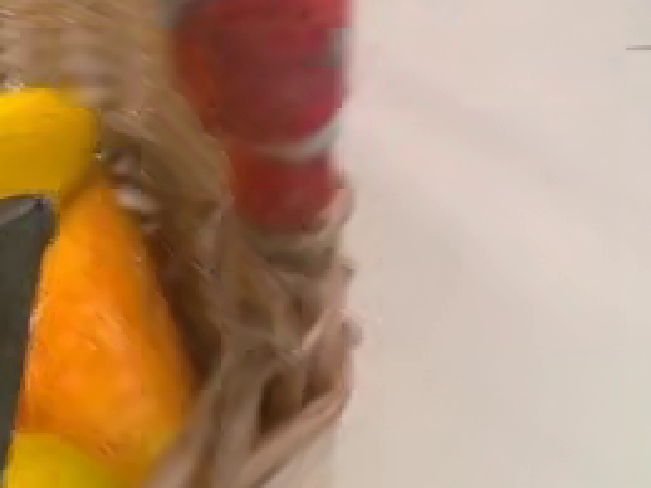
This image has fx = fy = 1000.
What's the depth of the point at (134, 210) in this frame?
Roughly 8.9 inches
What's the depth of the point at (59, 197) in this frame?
Roughly 8.4 inches
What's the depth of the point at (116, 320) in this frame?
Roughly 7.8 inches
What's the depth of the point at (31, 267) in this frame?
Roughly 3.8 inches
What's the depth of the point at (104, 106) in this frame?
Roughly 9.1 inches
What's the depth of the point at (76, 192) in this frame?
Roughly 8.5 inches
